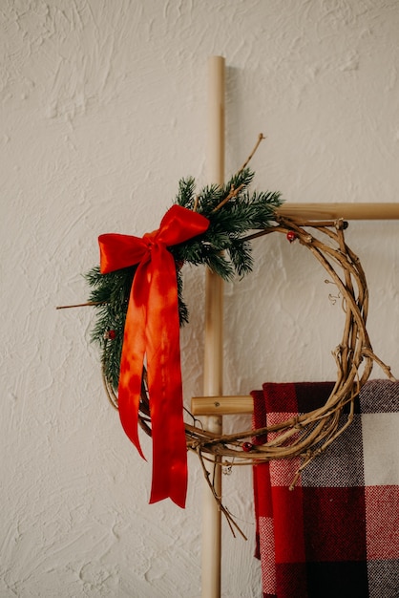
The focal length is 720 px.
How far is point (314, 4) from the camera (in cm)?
99.2
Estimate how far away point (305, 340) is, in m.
0.967
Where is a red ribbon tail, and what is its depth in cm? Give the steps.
Pixel: (165, 385)
Endpoints: (161, 253), (178, 505)
Size in the image = √((178 - 161)² + (505 - 253)²) = 253 px
True size ≈ 28.2 cm
Depth = focal length · true size / size in the image = 720 · 28.2 / 253 = 80.3 cm
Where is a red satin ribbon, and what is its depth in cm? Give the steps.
Pixel: (156, 343)
Endpoints: (161, 498), (167, 211)
Size in the image = √((167 - 161)² + (498 - 211)²) = 287 px
True size ≈ 32.3 cm
Depth = focal length · true size / size in the image = 720 · 32.3 / 287 = 81.0 cm
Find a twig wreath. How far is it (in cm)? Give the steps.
Pixel: (161, 312)
Endpoints: (230, 524), (259, 138)
Size in the image = √((259 - 230)² + (524 - 138)²) = 387 px
True size ≈ 44.7 cm
Depth = focal length · true size / size in the image = 720 · 44.7 / 387 = 83.2 cm
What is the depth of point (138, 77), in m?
0.967
